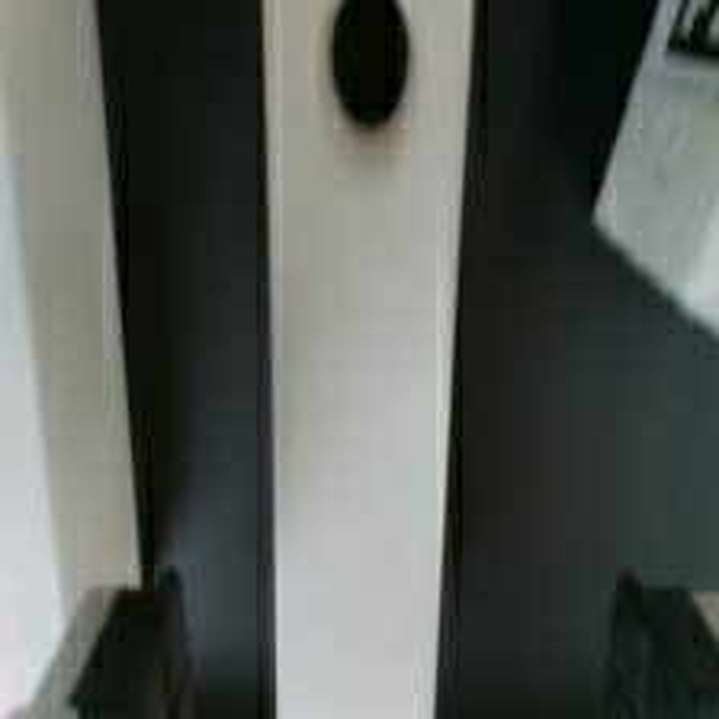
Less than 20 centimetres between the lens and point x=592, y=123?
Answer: Yes
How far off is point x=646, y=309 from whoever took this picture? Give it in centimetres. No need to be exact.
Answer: 11 centimetres
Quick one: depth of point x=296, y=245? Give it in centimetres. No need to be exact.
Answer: 8 centimetres
